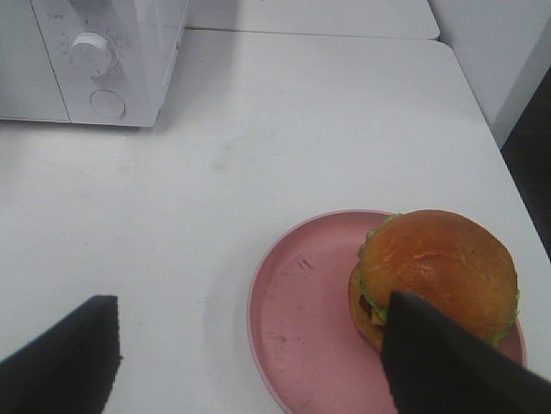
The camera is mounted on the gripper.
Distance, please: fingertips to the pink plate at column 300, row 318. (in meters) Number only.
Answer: 0.264
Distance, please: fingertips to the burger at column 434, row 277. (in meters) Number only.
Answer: 0.196
